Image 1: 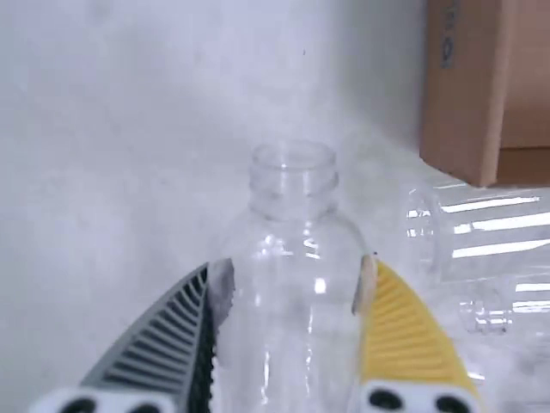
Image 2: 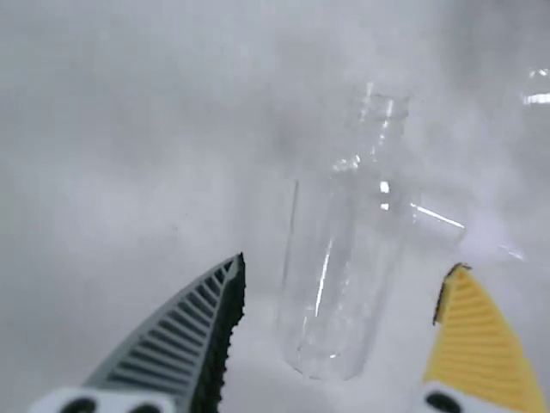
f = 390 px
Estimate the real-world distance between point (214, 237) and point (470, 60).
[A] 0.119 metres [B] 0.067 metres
[A]

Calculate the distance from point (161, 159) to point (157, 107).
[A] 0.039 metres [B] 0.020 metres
[B]

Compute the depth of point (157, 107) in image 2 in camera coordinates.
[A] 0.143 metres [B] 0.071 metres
[A]

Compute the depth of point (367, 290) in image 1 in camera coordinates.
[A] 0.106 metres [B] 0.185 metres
[A]

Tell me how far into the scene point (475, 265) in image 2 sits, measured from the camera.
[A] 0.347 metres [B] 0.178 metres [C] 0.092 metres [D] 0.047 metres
[B]

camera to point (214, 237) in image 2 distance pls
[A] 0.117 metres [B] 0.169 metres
[B]

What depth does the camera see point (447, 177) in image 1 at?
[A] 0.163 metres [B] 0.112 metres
[A]

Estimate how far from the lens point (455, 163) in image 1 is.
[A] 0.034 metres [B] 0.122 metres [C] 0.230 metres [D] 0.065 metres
[B]

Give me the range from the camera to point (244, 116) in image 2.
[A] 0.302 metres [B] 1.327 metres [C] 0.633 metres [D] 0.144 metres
[D]

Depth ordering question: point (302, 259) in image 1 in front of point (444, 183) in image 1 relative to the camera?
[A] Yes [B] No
[A]

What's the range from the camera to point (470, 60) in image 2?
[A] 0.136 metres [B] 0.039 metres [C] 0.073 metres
[A]

